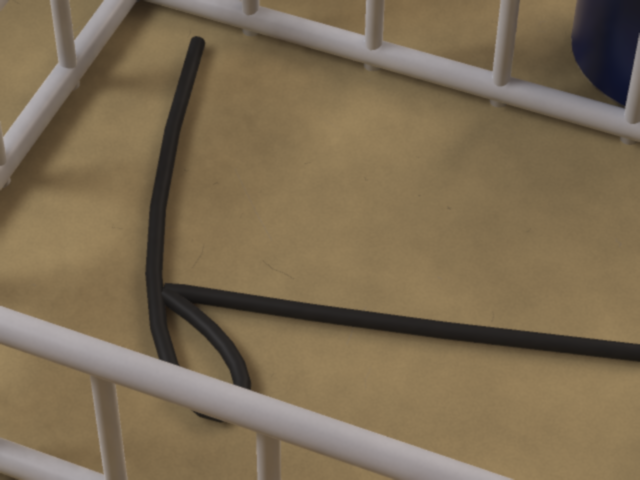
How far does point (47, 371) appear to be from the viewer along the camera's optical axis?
21.67 inches

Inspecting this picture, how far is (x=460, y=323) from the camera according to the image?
0.558m

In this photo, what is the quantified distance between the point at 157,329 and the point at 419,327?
0.081m

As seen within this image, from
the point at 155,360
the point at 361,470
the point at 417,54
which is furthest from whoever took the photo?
the point at 417,54

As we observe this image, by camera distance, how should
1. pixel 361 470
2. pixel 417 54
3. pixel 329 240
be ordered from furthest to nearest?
pixel 417 54
pixel 329 240
pixel 361 470

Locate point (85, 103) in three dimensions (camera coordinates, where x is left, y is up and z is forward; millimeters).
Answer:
(81, 47, 627)

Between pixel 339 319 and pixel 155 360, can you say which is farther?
pixel 339 319

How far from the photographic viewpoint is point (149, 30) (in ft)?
2.139

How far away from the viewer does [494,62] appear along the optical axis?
0.615 meters

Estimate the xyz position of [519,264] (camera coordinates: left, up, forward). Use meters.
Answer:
(-0.064, -0.008, 0.581)

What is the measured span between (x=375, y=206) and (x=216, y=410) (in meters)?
0.160

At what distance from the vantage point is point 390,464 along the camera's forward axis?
0.441m

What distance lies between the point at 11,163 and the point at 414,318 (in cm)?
14.5

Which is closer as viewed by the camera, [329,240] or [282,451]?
[282,451]

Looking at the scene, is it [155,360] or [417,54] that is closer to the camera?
[155,360]

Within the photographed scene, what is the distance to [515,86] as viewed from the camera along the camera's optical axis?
2.032 feet

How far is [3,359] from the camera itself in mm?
553

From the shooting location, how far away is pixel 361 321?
559 mm

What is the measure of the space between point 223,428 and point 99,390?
75 millimetres

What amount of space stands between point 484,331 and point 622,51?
0.116 m

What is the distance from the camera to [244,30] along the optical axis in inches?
25.58

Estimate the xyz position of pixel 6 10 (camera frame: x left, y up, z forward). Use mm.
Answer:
(114, 84, 658)

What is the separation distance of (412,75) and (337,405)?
5.55 inches
